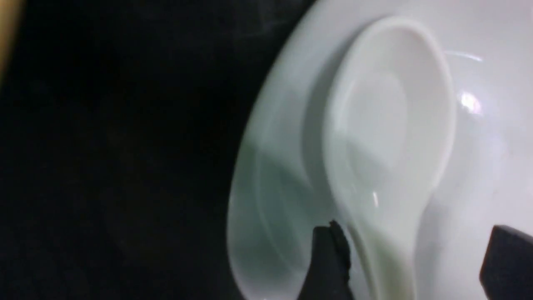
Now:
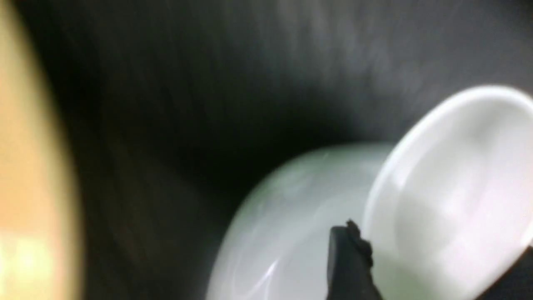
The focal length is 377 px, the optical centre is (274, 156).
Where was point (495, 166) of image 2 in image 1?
out of view
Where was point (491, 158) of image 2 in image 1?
out of view
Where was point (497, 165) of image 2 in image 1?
out of view
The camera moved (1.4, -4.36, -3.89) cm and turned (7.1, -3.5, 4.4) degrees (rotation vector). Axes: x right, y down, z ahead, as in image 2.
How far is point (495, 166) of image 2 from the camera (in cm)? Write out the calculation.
In image 1: out of view, so can't triangulate
Depth ≈ 12.6 cm
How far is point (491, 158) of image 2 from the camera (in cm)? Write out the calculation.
In image 1: out of view, so can't triangulate
Depth ≈ 12.6 cm
